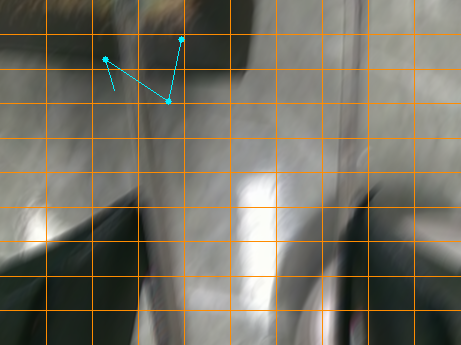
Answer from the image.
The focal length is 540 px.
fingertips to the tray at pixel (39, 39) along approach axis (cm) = 6.7
